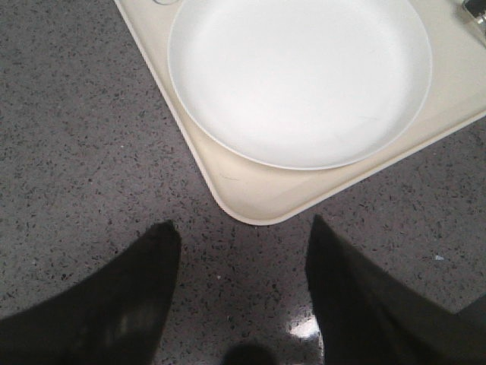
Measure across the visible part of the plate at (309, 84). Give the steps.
Real span ≈ 17.6 cm
Edges: (173, 84), (430, 84)
Apparent span = 430 − 173 = 257 px
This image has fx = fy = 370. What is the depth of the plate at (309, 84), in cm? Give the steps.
Distance from the camera = focal length × real span ÷ apparent span = 370 × 17.6 ÷ 257 = 25.3 cm
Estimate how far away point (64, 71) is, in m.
0.282
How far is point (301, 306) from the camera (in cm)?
22.1
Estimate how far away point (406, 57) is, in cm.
27.7
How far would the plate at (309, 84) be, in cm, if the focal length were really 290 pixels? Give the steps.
Distance from the camera = focal length × real span ÷ apparent span = 290 × 17.6 ÷ 257 = 19.9 cm
